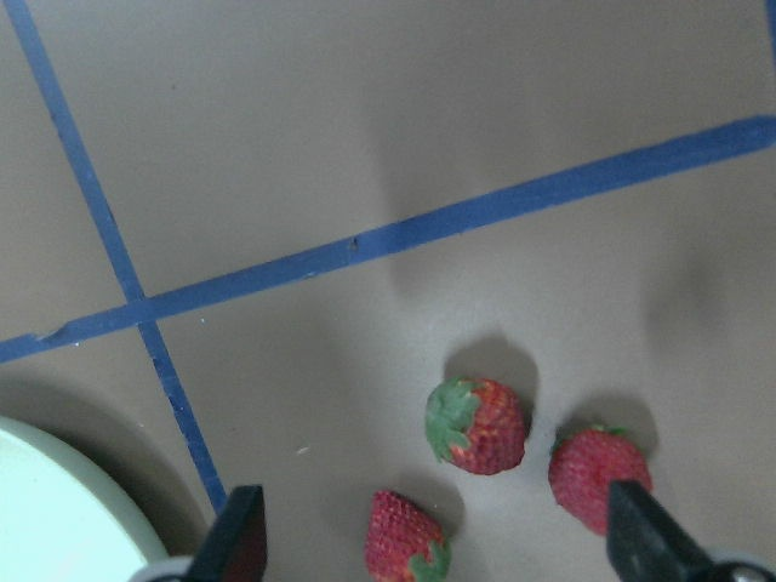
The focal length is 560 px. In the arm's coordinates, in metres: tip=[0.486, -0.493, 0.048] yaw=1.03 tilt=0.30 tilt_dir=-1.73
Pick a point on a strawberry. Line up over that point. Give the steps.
Strawberry: pixel (475, 429)
Going straight down, the gripper lands at: (449, 451)
Gap right in the picture ≈ 0.009 m
Gap up in the picture ≈ 0.009 m
Picture right, in the arm's axes = (cos(yaw), sin(yaw)) = (cos(1.03), sin(1.03)) = (0.515, 0.857)
Picture up, in the arm's axes = (-sin(yaw), cos(yaw)) = (-0.857, 0.515)
Move = gap right × picture right + gap up × picture up = 0.009 × (0.515, 0.857) + 0.009 × (-0.857, 0.515) = (-0.003, 0.012) m
Goal = tip + move = (0.486, -0.493) + (-0.003, 0.012) = (0.483, -0.481) m
Distance to move = √((-0.003)² + 0.012²) = 0.012 m
Lined up already (within 0.02 m)? 0.012 < 0.02, so yes
